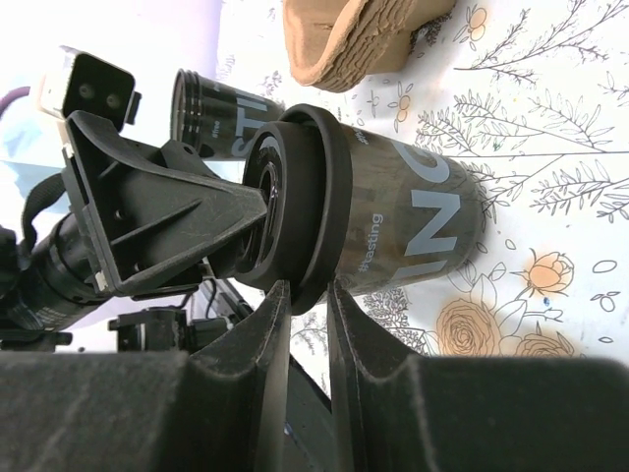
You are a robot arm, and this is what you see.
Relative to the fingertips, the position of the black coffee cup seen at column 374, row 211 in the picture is higher.
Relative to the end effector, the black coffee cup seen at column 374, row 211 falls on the right.
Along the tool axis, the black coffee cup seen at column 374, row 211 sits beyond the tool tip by 0.019 m.
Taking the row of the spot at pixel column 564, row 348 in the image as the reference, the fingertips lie above it.
